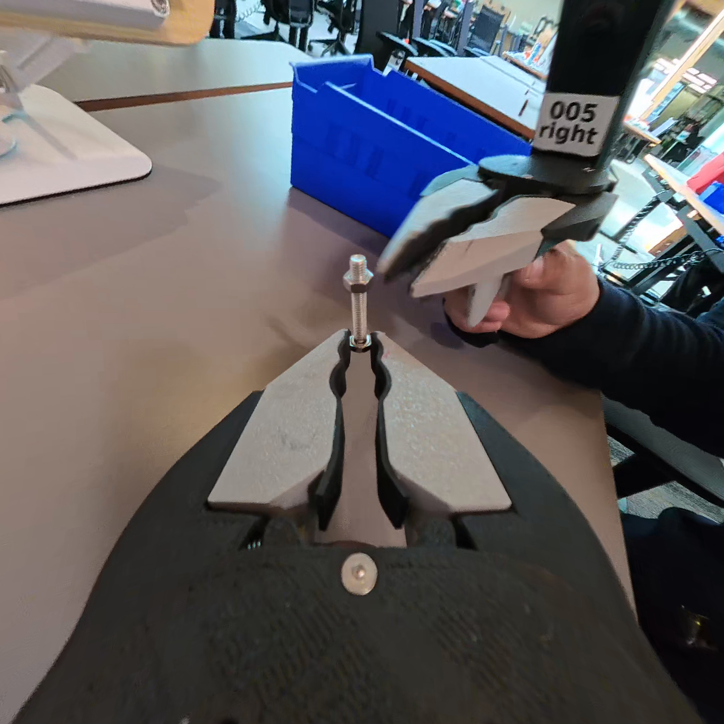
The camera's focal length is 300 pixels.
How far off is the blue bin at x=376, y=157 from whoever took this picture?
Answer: 28.6 cm
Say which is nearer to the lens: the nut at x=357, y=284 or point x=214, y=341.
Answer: the nut at x=357, y=284
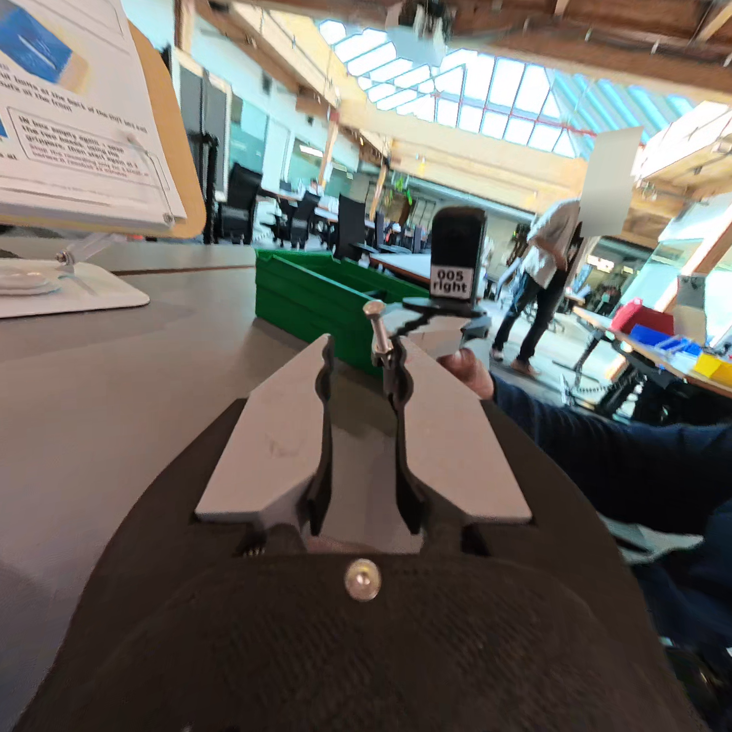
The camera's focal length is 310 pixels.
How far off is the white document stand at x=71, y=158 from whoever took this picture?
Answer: 28.8 cm
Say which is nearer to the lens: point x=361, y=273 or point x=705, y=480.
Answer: point x=705, y=480
